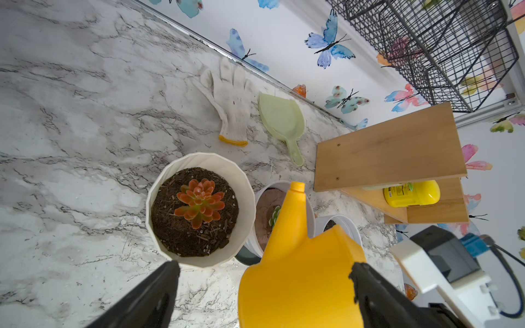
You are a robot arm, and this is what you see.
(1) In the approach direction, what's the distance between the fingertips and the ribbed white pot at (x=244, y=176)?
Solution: Close to 0.178 m.
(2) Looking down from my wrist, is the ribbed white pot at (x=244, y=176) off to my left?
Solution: yes
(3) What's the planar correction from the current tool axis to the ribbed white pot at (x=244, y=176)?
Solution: Move 0.031 m to the left and 0.048 m down.
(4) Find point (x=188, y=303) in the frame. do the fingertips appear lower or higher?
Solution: In the frame, the fingertips appear higher than point (x=188, y=303).
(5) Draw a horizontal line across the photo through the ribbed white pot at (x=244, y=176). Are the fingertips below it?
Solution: Yes.
